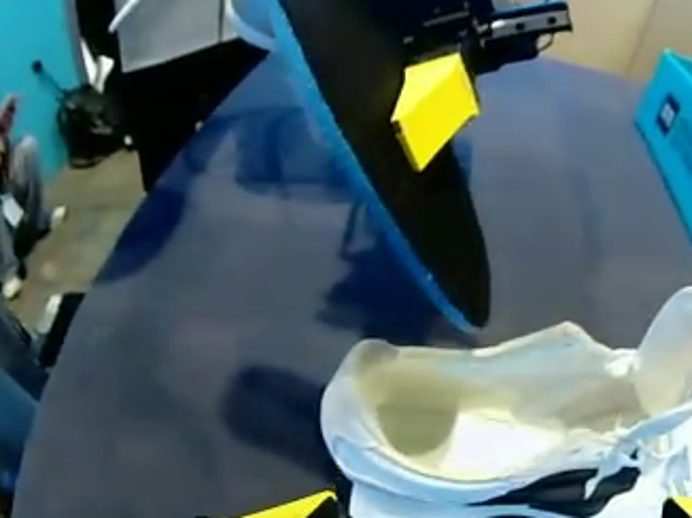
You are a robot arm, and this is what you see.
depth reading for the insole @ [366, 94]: 12.1 cm.
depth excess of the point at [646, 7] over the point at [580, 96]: 84.0 cm.
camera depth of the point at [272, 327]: 35.4 cm.
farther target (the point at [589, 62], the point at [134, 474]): The point at [589, 62].
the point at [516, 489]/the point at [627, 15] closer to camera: The point at [516, 489].
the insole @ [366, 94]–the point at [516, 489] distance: 19.3 cm.
